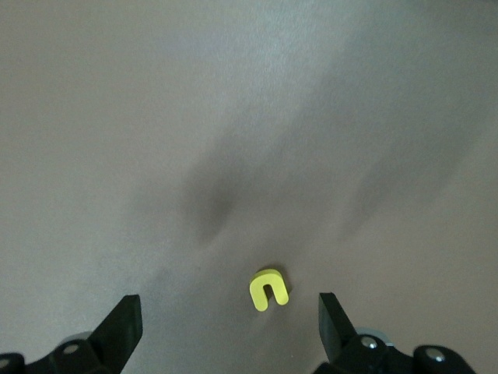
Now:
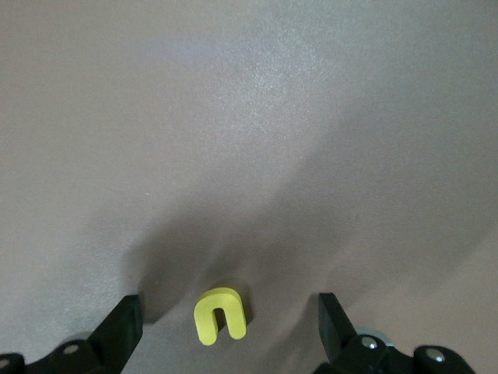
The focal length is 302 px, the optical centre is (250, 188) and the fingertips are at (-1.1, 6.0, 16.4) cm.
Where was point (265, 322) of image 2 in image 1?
[301, 291]
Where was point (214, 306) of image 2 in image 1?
[264, 283]
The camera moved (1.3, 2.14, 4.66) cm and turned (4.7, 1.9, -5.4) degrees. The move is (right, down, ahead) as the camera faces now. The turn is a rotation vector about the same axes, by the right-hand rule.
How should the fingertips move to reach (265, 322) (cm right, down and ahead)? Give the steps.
In image 1: (301, 291)
Lens distortion: small
With the camera's turn undone = (301, 291) rotated by (-4.7, -1.9, 5.4) degrees = (281, 323)
Shift in x = 281 - 265 = 16 px
Pixels from centre = 281 - 250 = 31 px
Depth = (focal length * move right - pixels from centre * move ahead) / shift = (302 * 1.3 - 31 * 4.66) / 16 = (392.6 - 144.46) / 16 = 248.14 / 16 = 15.5 cm
Right of the camera = (x - centre x) * depth / focal length = (265 - 250) * 15.5 / 302 = 0.8 cm
Down from the camera = (y - centre y) * depth / focal length = (322 - 188) * 15.5 / 302 = 6.9 cm
From the fingertips = (right, down, depth) - fingertips = (0.8, 6.9, 15.5) - (-1.1, 6.0, 16.4) = (1.9, 0.9, -0.9) cm
Between the fingers? yes
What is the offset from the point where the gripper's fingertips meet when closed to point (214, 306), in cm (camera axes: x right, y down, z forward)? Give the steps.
In image 1: (264, 283)
Lens distortion: small
With the camera's turn undone = (264, 283) rotated by (-4.7, -1.9, 5.4) degrees = (244, 311)
Shift in x = 244 - 214 = 30 px
Pixels from centre = 244 - 250 = -6 px
Depth = (focal length * move right - pixels from centre * move ahead) / shift = (302 * 1.3 - (-6) * 4.66) / 30 = (392.6 - (-27.96)) / 30 = 420.56 / 30 = 14.0 cm
Right of the camera = (x - centre x) * depth / focal length = (214 - 250) * 14.0 / 302 = -1.7 cm
Down from the camera = (y - centre y) * depth / focal length = (306 - 188) * 14.0 / 302 = 5.5 cm
From the fingertips = (right, down, depth) - fingertips = (-1.7, 5.5, 14.0) - (-1.1, 6.0, 16.4) = (-0.6, -0.5, -2.4) cm
Between the fingers? yes
